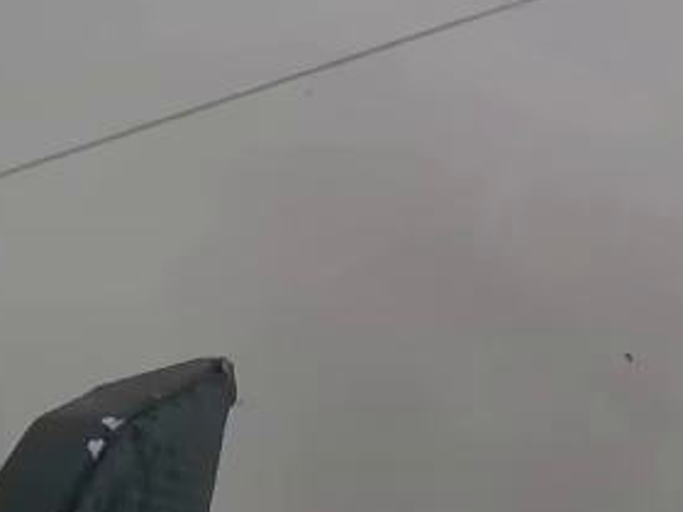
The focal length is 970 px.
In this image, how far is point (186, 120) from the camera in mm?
251

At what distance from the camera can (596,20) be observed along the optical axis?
0.991 ft

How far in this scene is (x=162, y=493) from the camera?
8.2 cm

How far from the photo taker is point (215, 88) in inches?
10.29

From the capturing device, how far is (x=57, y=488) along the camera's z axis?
69mm

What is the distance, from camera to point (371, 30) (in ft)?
0.941

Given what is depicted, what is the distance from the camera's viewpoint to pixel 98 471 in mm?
71
